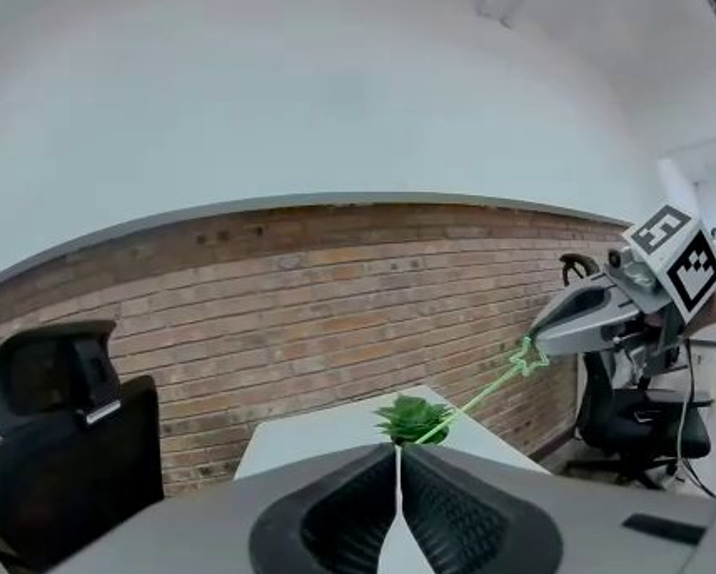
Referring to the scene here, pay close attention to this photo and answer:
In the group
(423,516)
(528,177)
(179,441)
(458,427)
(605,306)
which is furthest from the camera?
(528,177)

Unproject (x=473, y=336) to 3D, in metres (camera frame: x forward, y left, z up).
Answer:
(0.997, -0.496, -0.208)

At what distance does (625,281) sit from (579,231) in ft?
5.41

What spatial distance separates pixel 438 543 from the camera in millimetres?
63

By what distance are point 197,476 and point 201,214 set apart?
0.89 metres

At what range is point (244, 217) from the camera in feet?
2.73

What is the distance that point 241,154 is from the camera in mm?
716

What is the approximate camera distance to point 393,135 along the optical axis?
0.83 m

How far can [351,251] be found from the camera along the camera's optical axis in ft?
2.97

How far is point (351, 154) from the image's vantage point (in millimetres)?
791

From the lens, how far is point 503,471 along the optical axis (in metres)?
0.06

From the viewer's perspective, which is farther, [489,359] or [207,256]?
[489,359]

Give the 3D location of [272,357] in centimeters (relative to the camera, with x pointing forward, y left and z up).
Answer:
(81.1, 28.8, -23.1)

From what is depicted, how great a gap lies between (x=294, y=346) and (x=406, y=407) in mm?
504

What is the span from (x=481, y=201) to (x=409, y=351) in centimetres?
68.4

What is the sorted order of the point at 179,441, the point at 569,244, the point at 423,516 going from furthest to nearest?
the point at 569,244 > the point at 179,441 > the point at 423,516

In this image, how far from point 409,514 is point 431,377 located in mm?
931

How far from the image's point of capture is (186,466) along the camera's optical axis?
0.69m

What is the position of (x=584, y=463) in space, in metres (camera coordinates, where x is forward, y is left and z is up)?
(0.805, -1.178, -0.912)

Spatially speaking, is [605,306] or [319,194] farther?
[319,194]

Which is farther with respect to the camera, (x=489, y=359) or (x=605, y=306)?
(x=489, y=359)

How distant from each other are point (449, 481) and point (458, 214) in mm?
1110

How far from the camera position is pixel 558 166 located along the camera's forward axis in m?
1.05
